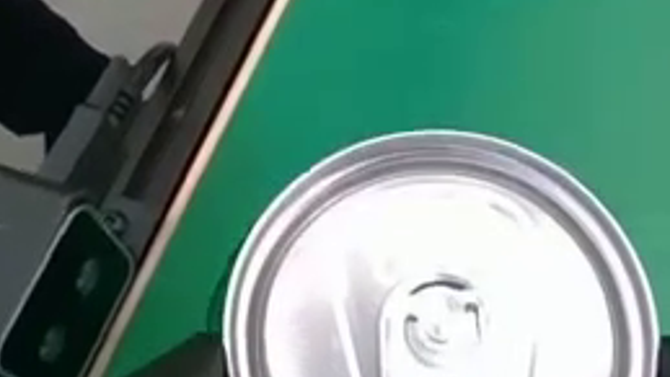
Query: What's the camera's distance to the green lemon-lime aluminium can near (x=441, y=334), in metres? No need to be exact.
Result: 0.10 metres
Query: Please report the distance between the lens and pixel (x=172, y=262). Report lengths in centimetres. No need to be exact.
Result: 24 centimetres
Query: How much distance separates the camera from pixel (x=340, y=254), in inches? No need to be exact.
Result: 4 inches
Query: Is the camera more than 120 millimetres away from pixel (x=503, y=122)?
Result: yes
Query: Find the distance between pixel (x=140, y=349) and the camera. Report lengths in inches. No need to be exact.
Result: 9 inches
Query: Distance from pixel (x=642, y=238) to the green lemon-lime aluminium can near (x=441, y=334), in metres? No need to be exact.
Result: 0.15 metres
